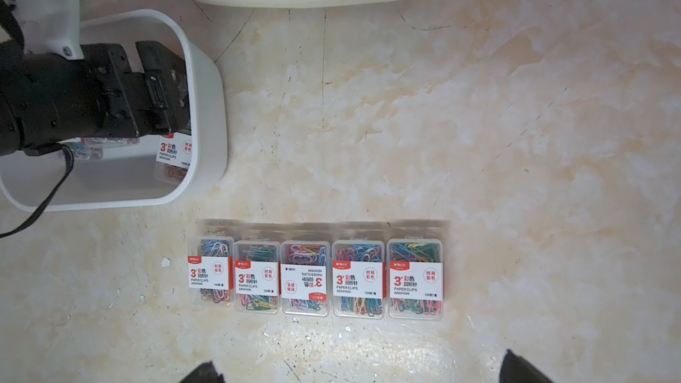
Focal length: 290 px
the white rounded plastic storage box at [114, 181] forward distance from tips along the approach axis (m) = 0.264
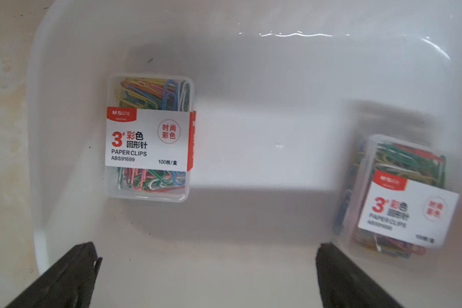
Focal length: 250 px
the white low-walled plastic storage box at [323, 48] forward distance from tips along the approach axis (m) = 0.093
